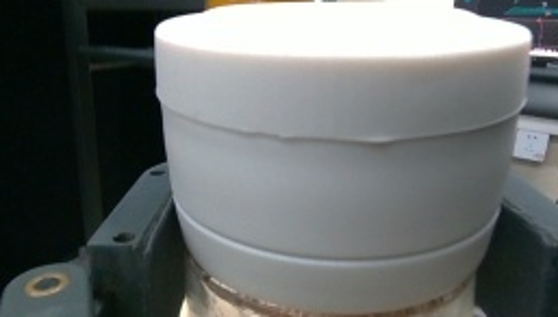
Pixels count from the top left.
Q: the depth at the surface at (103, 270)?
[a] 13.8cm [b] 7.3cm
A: b
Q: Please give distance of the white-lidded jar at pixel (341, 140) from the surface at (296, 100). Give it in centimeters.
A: 0.7cm.
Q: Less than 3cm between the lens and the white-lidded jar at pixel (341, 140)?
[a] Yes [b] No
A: b
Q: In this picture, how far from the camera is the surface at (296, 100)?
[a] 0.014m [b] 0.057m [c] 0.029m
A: b
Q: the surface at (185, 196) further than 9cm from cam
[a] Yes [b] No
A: b
